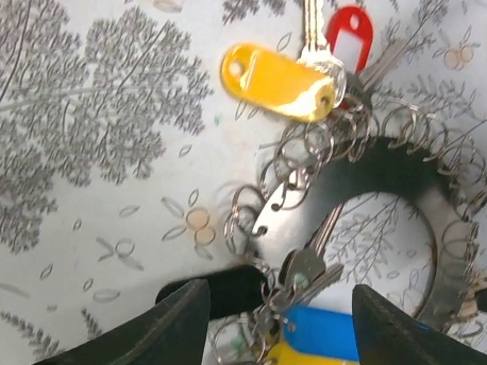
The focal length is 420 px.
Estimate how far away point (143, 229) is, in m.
0.168
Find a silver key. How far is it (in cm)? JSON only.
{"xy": [316, 54], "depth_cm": 18.1}
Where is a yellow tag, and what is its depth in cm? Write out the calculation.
Pixel: (262, 77)
Edge pixels: (222, 62), (333, 104)
Apparent span = √((333 - 222)² + (104 - 62)²) = 119 px
True span ≈ 5.0 cm
Depth = focal length × true span / apparent span = 420 × 5.0 / 119 = 17.6 cm
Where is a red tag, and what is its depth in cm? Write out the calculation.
Pixel: (349, 31)
Edge pixels: (342, 62), (357, 6)
Apparent span = √((357 - 342)² + (62 - 6)²) = 58 px
True span ≈ 2.5 cm
Depth = focal length × true span / apparent span = 420 × 2.5 / 58 = 18.1 cm
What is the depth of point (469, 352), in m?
0.085
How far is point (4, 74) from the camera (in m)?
0.140
